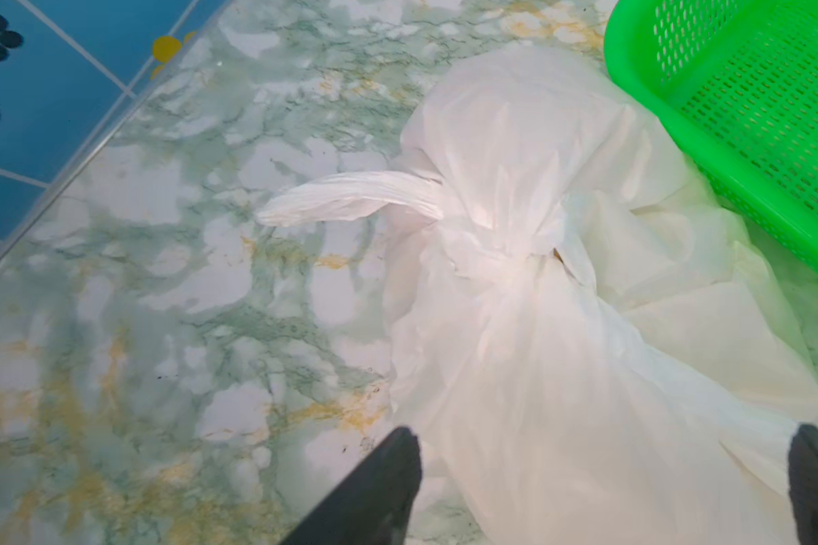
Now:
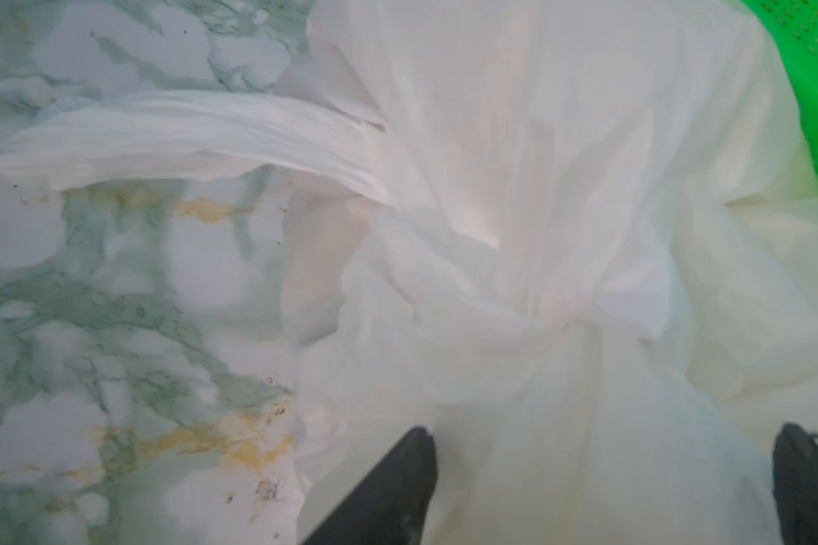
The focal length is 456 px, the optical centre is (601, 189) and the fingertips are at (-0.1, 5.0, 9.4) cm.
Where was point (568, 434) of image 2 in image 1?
[523, 308]
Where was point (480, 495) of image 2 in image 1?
[480, 353]
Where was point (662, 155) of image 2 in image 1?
[567, 171]
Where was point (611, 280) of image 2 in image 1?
[540, 231]
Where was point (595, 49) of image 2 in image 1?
[534, 130]
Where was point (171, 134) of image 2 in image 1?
[340, 192]
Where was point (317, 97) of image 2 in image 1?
[408, 170]
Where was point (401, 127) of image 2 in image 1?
[449, 177]
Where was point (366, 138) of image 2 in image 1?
[432, 188]
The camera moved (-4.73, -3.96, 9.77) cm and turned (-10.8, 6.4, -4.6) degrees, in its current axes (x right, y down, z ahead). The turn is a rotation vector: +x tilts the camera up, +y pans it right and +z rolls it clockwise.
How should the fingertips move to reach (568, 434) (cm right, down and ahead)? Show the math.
In image 1: (523, 308)
Lens distortion: small
Corrected for the turn = (523, 308) rotated by (10.8, -6.4, 4.6) degrees = (466, 213)
Parallax in y = 213 − 434 = -221 px
Pixels from centre = 213 − 189 = 24 px
Depth = (focal length × move down − pixels from centre × move ahead) / parallax = (456 × (-3.96) − 24 × 9.77) / (-221) = (-1805.76 − 234.48) / (-221) = -2040.24 / (-221) = 9.2 cm
Right of the camera ≈ -0.7 cm
Down from the camera ≈ 4.7 cm
Offset = (right, down, depth) − fingertips = (-0.7, 4.7, 9.2) − (-0.1, 5.0, 9.4) = (-0.6, -0.3, -0.2) cm
Between the fingers? yes
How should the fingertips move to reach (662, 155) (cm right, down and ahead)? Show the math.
In image 1: (567, 171)
Lens distortion: small
Corrected for the turn = (567, 171) rotated by (10.8, -6.4, 4.6) degrees = (519, 77)
Parallax in x = 519 − 662 = -143 px
Pixels from centre = 519 − 601 = -82 px
Depth = (focal length × move right − pixels from centre × move ahead) / parallax = (456 × (-4.73) − (-82) × 9.77) / (-143) = (-2156.88 − (-801.14)) / (-143) = -1355.74 / (-143) = 9.5 cm
Right of the camera = (x − centre x) × depth / focal length = (662 − 601) × 9.5 / 456 = 1.3 cm
Down from the camera = (y − centre y) × depth / focal length = (155 − 189) × 9.5 / 456 = -0.7 cm
Offset = (right, down, depth) − fingertips = (1.3, -0.7, 9.5) − (-0.1, 5.0, 9.4) = (1.4, -5.7, 0.1) cm
Between the fingers? no
